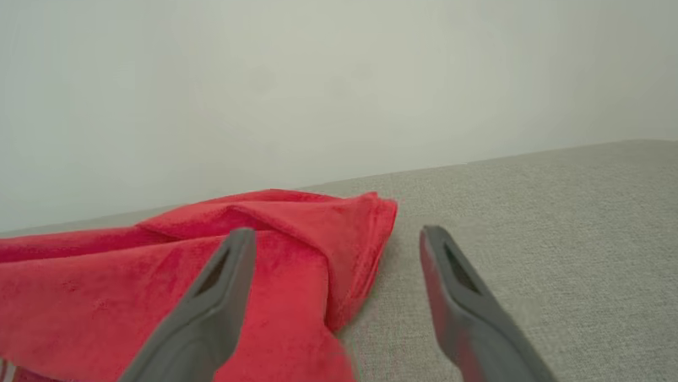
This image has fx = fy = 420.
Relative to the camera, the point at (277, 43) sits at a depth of 57 cm.
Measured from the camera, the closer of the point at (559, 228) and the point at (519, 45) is the point at (559, 228).
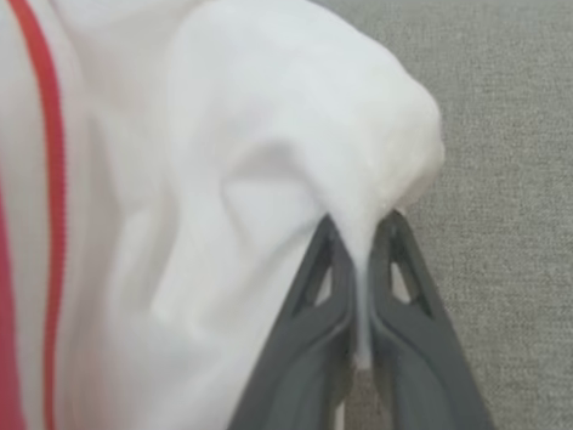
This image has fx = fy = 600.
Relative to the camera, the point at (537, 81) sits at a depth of 21 cm.
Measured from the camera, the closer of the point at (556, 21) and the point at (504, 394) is the point at (504, 394).
